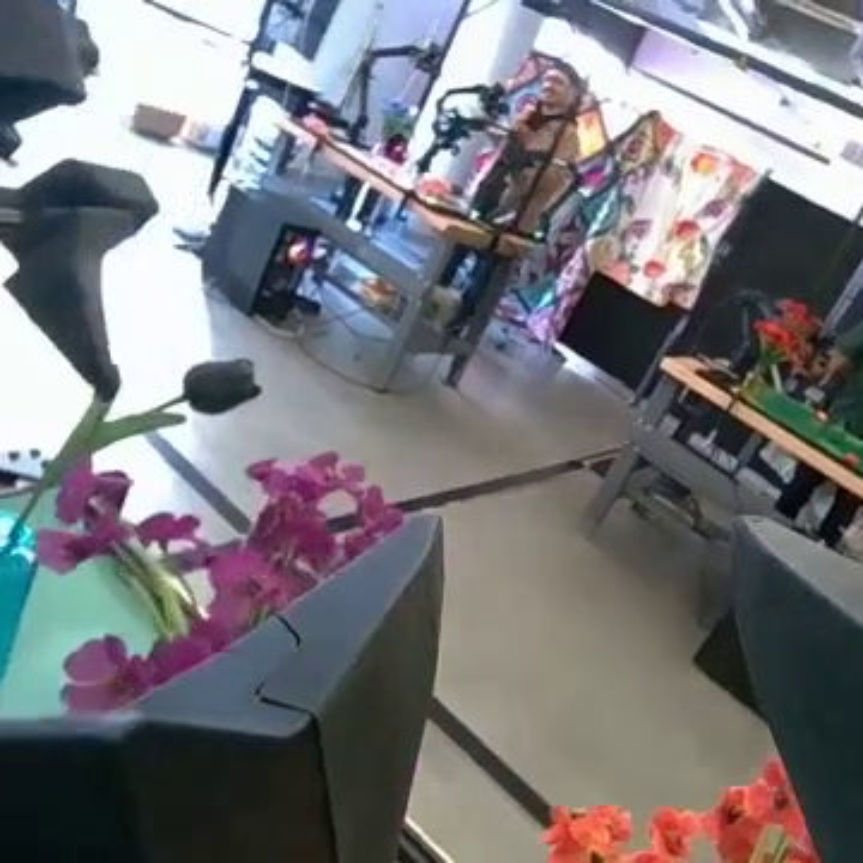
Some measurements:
L/R offset to the dark tulip: 210 millimetres left
end effector to the dark tulip axial: 374 millimetres
